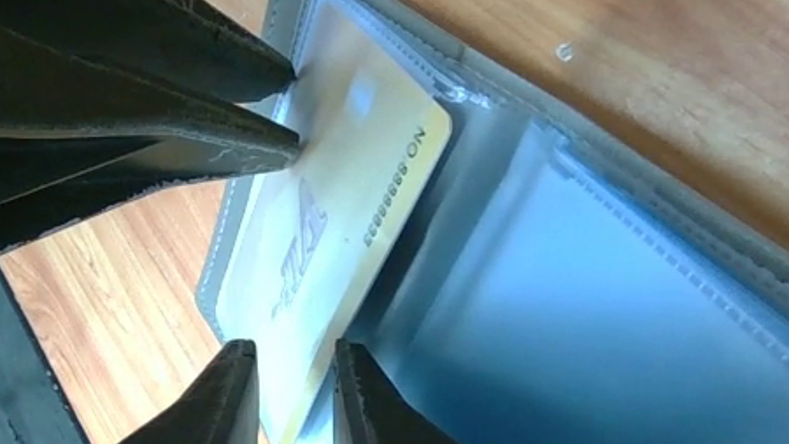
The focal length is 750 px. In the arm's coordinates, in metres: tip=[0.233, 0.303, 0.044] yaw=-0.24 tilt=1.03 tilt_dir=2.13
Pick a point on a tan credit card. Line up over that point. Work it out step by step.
Tan credit card: pixel (328, 207)
Spot straight below the gripper: (376, 324)
Gap right in the picture ~ -0.002 m
Gap up in the picture ~ 0.027 m
Picture right, in the arm's axes = (cos(yaw), sin(yaw)) = (cos(-0.24), sin(-0.24)) = (0.971, -0.238)
Picture up, in the arm's axes = (-sin(yaw), cos(yaw)) = (0.238, 0.971)
Move = gap right * picture right + gap up * picture up = -0.002 * (0.971, -0.238) + 0.027 * (0.238, 0.971) = (0.004, 0.027) m
Target = tip + move = (0.233, 0.303) + (0.004, 0.027) = (0.237, 0.330) m
Length of the move = sqrt(0.004**2 + 0.027**2) = 0.027 m
Lined up before the move (within 0.02 m)? 0.027 >= 0.02, so no
